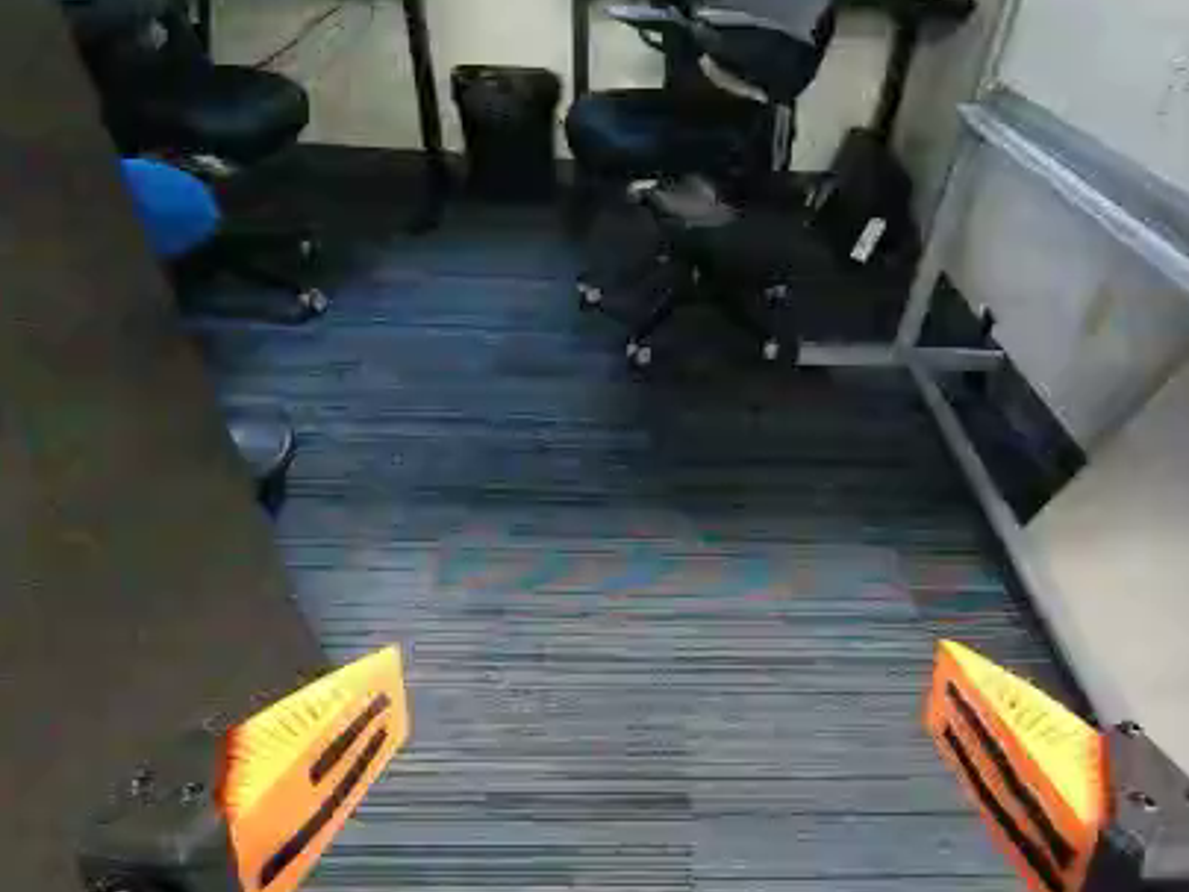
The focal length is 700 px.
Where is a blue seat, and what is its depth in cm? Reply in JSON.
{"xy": [166, 207], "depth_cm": 106.6}
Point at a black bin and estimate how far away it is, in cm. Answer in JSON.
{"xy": [507, 125], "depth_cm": 244.7}
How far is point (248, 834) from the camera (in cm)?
12.3
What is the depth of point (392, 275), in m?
2.154
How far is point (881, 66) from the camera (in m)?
2.511
